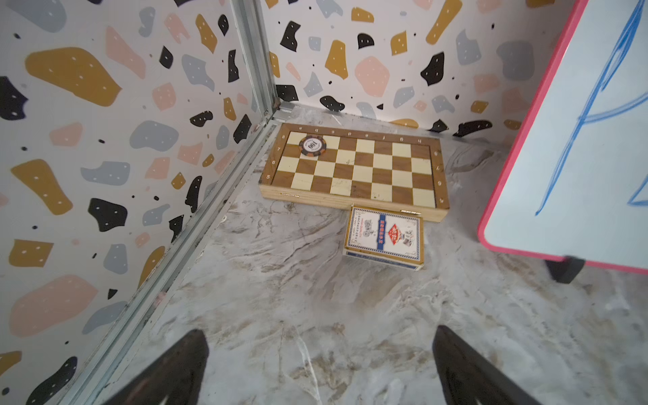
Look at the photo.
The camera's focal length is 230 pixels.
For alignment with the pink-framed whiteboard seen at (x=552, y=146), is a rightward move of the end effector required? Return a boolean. True
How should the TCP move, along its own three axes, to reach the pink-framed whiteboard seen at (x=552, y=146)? Right by 20.2 centimetres / up by 4.5 centimetres / forward by 13.8 centimetres
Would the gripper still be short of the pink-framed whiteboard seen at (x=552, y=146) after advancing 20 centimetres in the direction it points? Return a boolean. False
